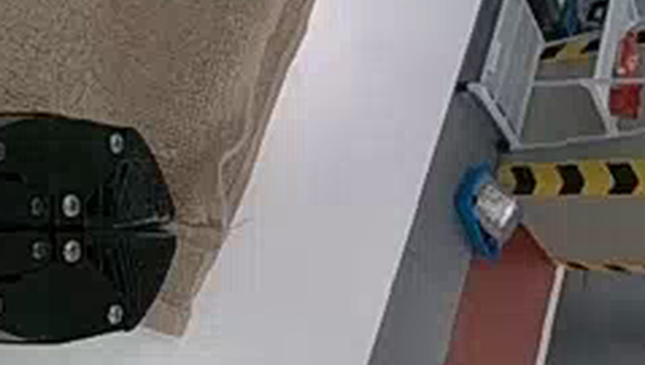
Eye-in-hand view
Q1. Give me the range from the camera to the surface at column 549, row 171.
a) 60.9 inches
b) 29.7 inches
c) 42.6 inches
d) 87.3 inches
A1. d)

Q2. Find the depth of the surface at column 592, row 220.
a) 90.8 inches
b) 375.4 inches
c) 184.6 inches
d) 763.4 inches
A2. a)

Q3. Estimate the distance between the camera and the surface at column 206, row 63.
a) 12.2 inches
b) 19.2 inches
A3. a)

